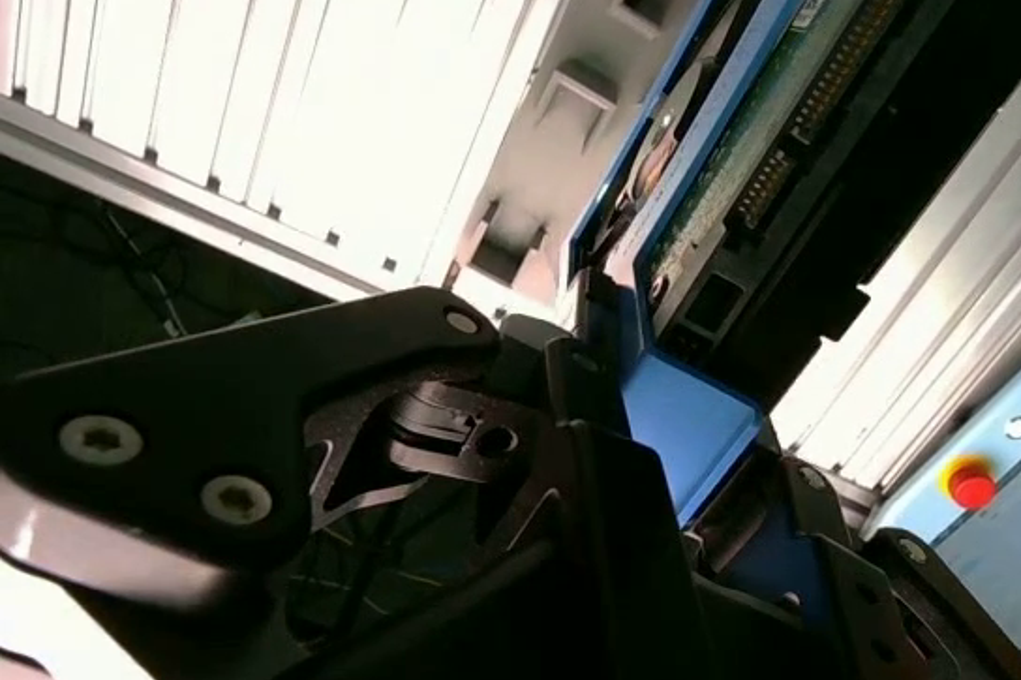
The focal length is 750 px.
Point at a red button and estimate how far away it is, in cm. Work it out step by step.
Position in the image: (973, 489)
Edge pixels: (962, 468), (982, 508)
Apparent size = sqrt((982 - 962)**2 + (508 - 468)**2) = 45 px
Physical size ~ 3.1 cm
Distance = focal length * physical size / apparent size = 750 * 3.1 / 45 = 51.7 cm
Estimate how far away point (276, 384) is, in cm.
8.3
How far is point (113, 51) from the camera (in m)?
0.432
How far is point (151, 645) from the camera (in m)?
0.064
